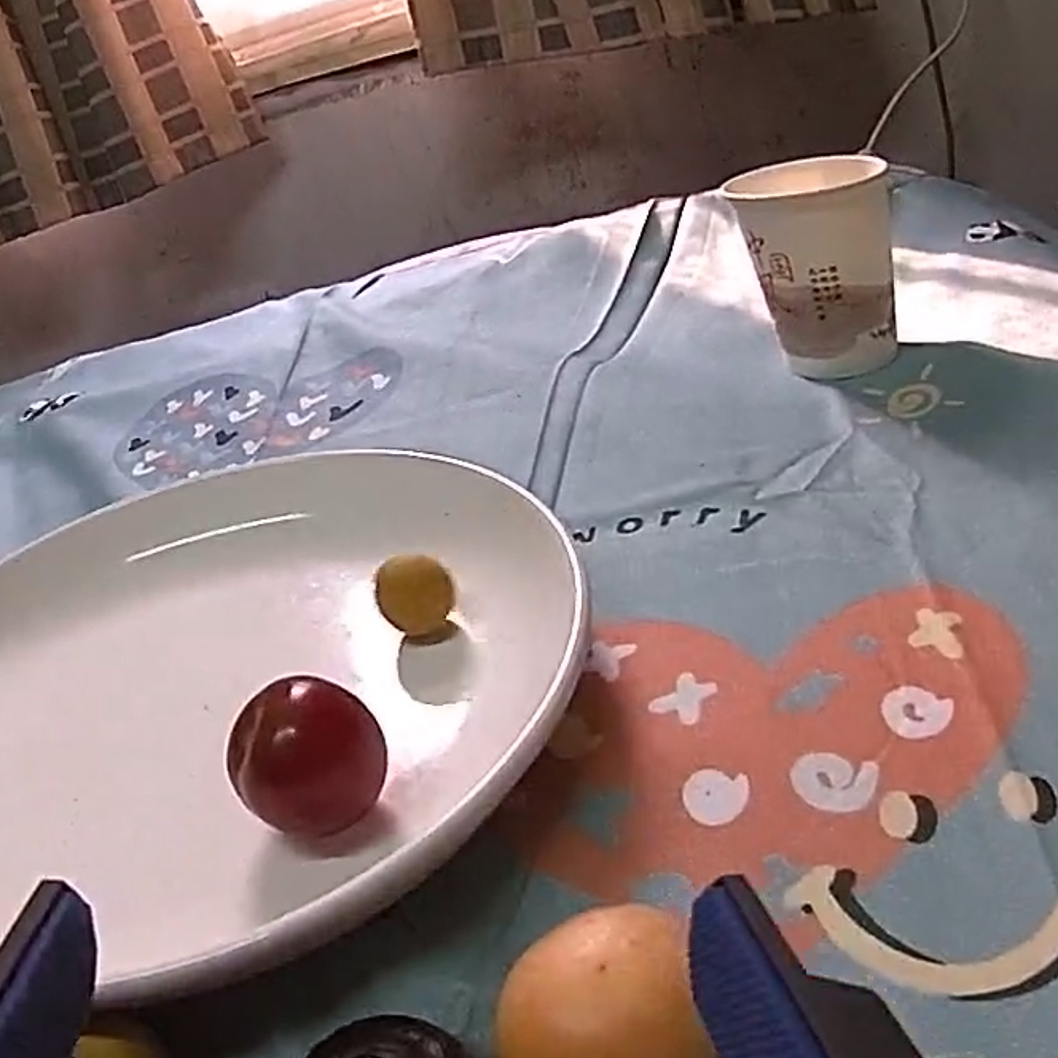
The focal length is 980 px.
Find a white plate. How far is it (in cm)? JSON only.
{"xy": [59, 746], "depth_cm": 31.8}
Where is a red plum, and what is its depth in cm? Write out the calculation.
Pixel: (305, 752)
Edge pixels: (243, 709), (376, 809)
Size in pixels = √((376 - 243)² + (809 - 709)²) = 166 px
Actual size ≈ 4.0 cm
Distance = focal length · actual size / size in pixels = 980 · 4.0 / 166 = 23.6 cm
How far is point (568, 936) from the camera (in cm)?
18.2
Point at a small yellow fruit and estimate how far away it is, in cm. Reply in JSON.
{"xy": [418, 595], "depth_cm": 30.1}
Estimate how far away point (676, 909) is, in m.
0.206
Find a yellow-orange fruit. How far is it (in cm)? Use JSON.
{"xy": [603, 1010], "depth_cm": 16.7}
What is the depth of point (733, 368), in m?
0.398
